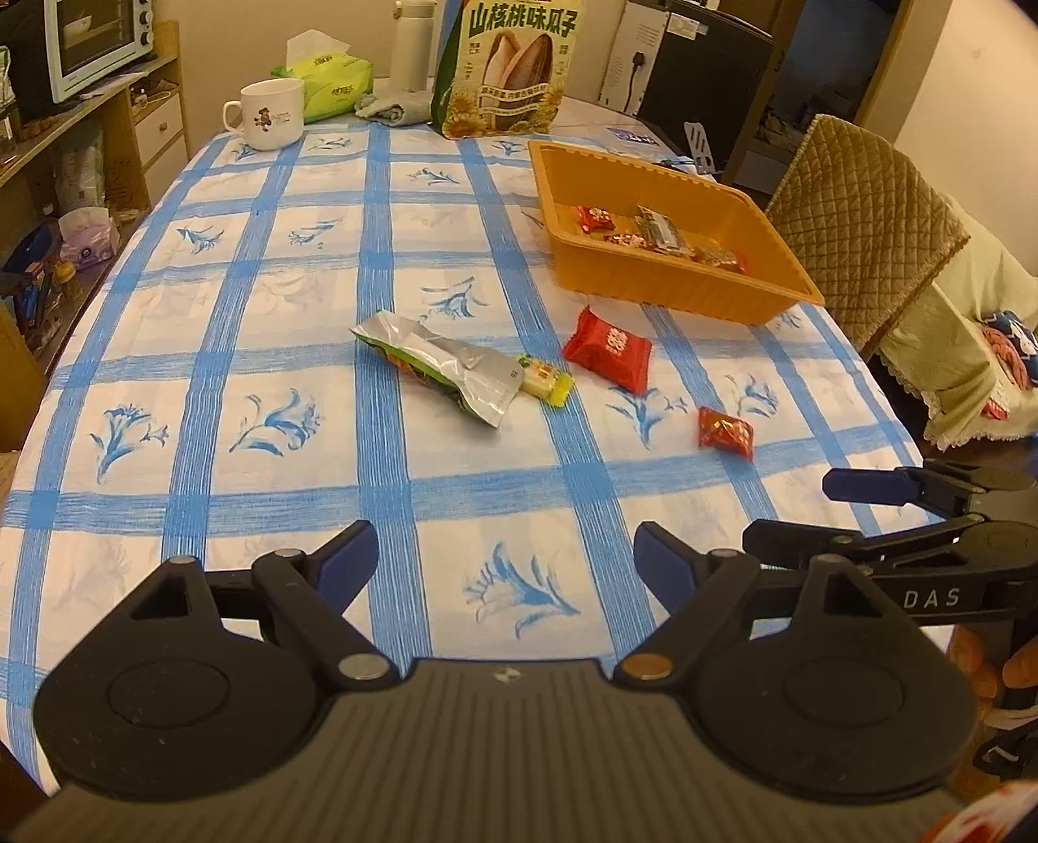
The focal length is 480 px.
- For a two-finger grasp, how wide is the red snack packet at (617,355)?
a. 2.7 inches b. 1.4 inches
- b
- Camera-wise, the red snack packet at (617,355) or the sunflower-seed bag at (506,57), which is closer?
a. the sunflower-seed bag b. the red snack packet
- b
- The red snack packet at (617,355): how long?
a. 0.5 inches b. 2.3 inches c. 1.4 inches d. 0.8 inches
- b
